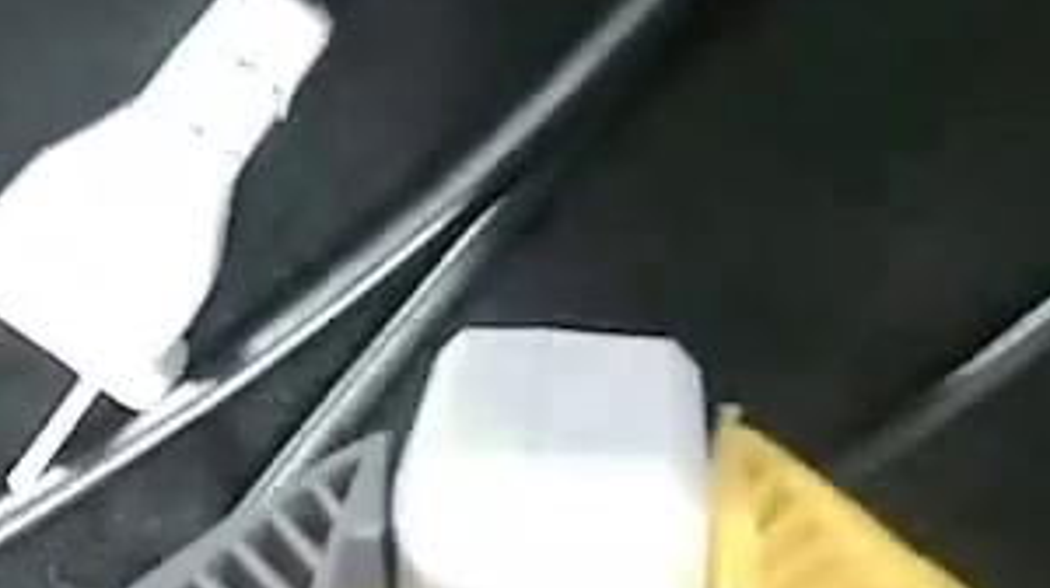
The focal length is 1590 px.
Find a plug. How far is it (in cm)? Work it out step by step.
Location: (99, 246)
Opposite edges: (52, 148), (197, 314)
Size in the image = √((197 - 52)² + (314 - 148)²) = 220 px
True size ≈ 1.9 cm
Distance = focal length · true size / size in the image = 1590 · 1.9 / 220 = 13.7 cm
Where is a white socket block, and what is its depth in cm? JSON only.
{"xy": [547, 516], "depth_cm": 10.9}
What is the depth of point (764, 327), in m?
0.149
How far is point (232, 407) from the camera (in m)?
0.153
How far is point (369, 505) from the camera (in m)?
0.113
